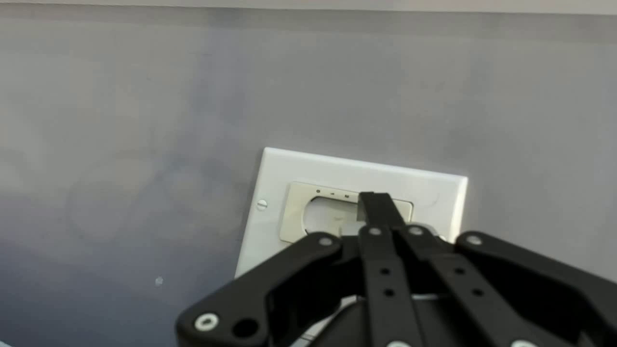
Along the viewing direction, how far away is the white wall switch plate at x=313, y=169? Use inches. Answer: About 7.9in from the camera.
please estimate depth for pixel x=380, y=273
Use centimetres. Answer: 9.6cm, roughly.
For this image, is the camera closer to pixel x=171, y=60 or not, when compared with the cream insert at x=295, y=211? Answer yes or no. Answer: no
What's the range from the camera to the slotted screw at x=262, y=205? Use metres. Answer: 0.207m or so.
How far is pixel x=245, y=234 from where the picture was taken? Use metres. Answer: About 0.208m.
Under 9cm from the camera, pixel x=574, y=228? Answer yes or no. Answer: no
